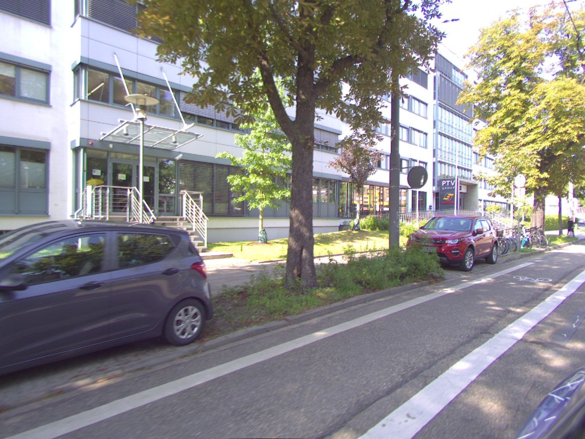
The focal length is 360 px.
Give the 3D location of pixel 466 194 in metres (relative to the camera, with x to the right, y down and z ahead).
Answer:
(20.68, -2.90, 44.75)

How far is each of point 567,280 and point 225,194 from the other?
46.5 feet

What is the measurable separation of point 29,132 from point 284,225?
42.7 ft

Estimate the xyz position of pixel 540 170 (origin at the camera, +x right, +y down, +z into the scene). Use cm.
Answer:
(1403, -269, 2154)

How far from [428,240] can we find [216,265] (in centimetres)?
603

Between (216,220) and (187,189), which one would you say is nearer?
(187,189)

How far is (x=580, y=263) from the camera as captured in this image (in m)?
13.2

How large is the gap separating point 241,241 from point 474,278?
11.0m

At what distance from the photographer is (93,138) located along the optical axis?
44.6 feet

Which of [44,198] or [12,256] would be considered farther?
[44,198]

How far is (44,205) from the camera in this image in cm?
1400

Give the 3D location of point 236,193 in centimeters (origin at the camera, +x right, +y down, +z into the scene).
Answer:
(-307, -135, 1932)

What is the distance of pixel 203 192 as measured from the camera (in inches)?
698

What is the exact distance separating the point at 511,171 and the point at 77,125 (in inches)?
770

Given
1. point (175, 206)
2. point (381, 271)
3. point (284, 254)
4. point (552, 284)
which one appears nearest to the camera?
point (284, 254)

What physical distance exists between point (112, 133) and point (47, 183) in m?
3.30

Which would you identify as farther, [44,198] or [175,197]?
[175,197]

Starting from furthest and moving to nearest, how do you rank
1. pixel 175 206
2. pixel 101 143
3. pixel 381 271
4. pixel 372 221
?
pixel 372 221, pixel 175 206, pixel 101 143, pixel 381 271

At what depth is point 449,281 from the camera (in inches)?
373

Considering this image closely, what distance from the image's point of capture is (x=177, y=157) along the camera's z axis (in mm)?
15905

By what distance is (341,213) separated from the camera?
31.4m

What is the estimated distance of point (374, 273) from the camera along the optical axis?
7789 millimetres

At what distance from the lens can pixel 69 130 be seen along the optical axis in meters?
14.3
